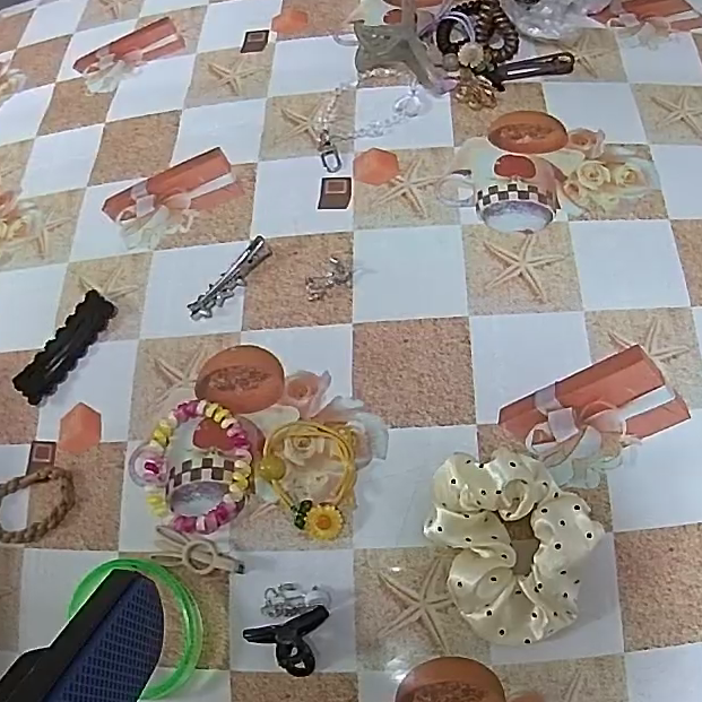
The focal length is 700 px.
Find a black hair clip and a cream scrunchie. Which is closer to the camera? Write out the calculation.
Black hair clip: at (85, 325), depth ~ 38.9 cm
Cream scrunchie: at (512, 605), depth ~ 31.8 cm
Depths: 31.8 < 38.9
Closer: cream scrunchie
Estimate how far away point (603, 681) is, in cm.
31.7
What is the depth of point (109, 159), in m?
0.448
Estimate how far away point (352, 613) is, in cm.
33.2
